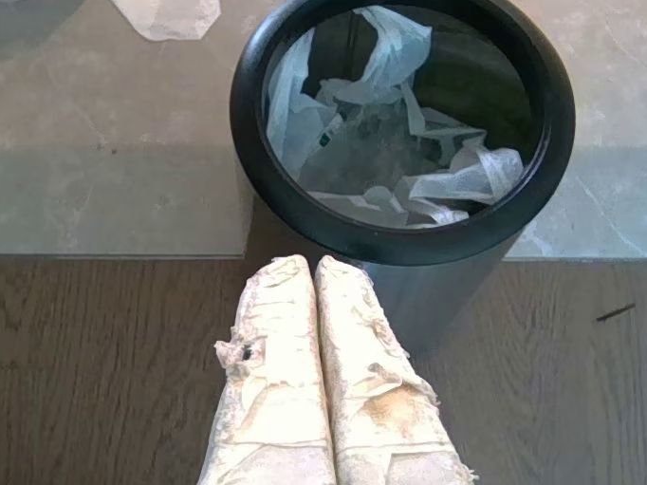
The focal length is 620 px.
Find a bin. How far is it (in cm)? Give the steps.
Position in the image: (494, 83)
Edge pixels: (243, 51), (533, 218)
Size in pixels = sqrt((533 - 243)^2 + (218 - 51)^2) = 335 px
Actual size: about 21.6 cm
Distance from the camera = focal length * actual size / size in pixels = 620 * 21.6 / 335 = 40.0 cm
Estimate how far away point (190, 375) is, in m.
0.69
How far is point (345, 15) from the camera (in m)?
0.43
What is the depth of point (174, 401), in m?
0.69
